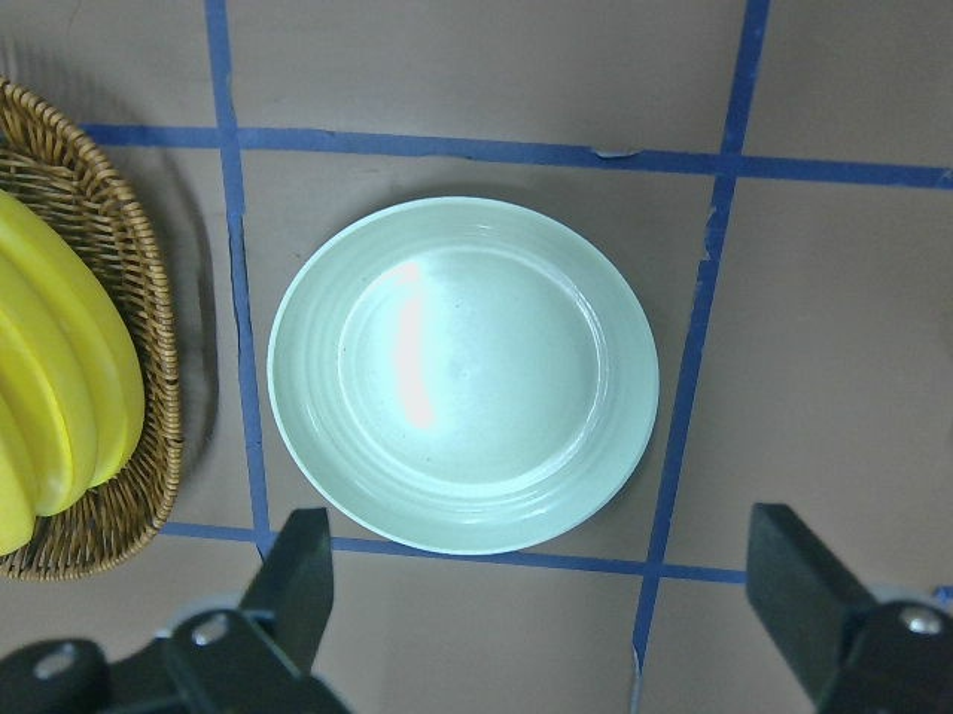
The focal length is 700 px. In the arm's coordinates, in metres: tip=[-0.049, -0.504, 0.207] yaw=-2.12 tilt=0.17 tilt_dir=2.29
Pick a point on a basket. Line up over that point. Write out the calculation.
Basket: pixel (54, 170)
Spot straight below the gripper: (540, 287)
Offset right in the picture ≈ -0.235 m
Offset up in the picture ≈ 0.060 m
Picture right, in the arm's axes = (cos(yaw), sin(yaw)) = (cos(-2.12), sin(-2.12)) = (-0.522, -0.853)
Picture up, in the arm's axes = (-sin(yaw), cos(yaw)) = (0.853, -0.522)
Move = offset right * picture right + offset up * picture up = -0.235 * (-0.522, -0.853) + 0.060 * (0.853, -0.522) = (0.174, 0.169) m
Target = tip + move = (-0.049, -0.504) + (0.174, 0.169) = (0.125, -0.335) m
Distance to move = sqrt(0.174^2 + 0.169^2) = 0.243 m
Already lined up (within 0.02 m)? 0.243 >= 0.02, so no
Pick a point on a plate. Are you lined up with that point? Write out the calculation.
Plate: pixel (465, 363)
Spot straight below the gripper: (540, 287)
Offset right in the picture ≈ -0.039 m
Offset up in the picture ≈ -0.042 m
Picture right, in the arm's axes = (cos(yaw), sin(yaw)) = (cos(-2.12), sin(-2.12)) = (-0.522, -0.853)
Picture up, in the arm's axes = (-sin(yaw), cos(yaw)) = (0.853, -0.522)
Move = offset right * picture right + offset up * picture up = -0.039 * (-0.522, -0.853) + (-0.042) * (0.853, -0.522) = (-0.015, 0.055) m
Target = tip + move = (-0.049, -0.504) + (-0.015, 0.055) = (-0.064, -0.449) m
Distance to move = sqrt((-0.015)^2 + 0.055^2) = 0.057 m
Lined up (within 0.02 m)? 0.057 >= 0.02, so no
